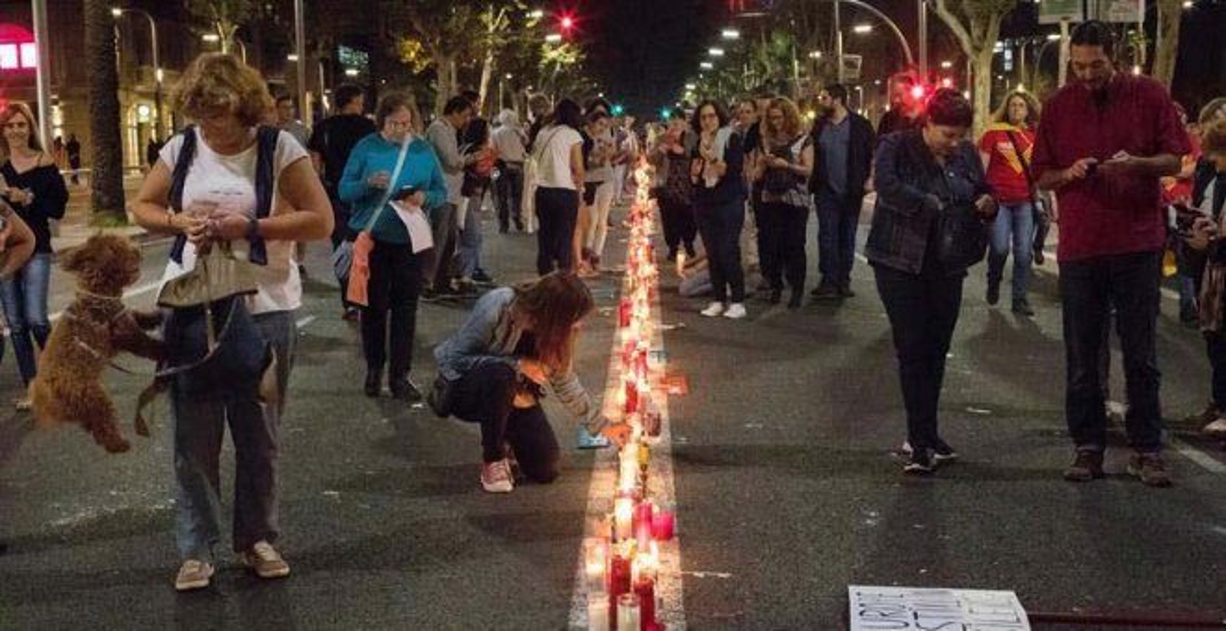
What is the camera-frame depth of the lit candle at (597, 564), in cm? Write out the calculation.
Opposite edges: (596, 538), (595, 590)
Real size across the view: about 16.5 cm
Apparent size = sqrt((596 - 595)^2 + (590 - 538)^2) = 52 px
Focal length: about 1540 px
Distance = focal length * real size / apparent size = 1540 * 16.5 / 52 = 488.7 cm
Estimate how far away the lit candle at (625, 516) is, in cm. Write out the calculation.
Opposite edges: (624, 497), (624, 539)
Real size across the view: about 12.9 cm
Apparent size = 539 - 497 = 42 px
Distance = focal length * real size / apparent size = 1540 * 12.9 / 42 = 473.0 cm
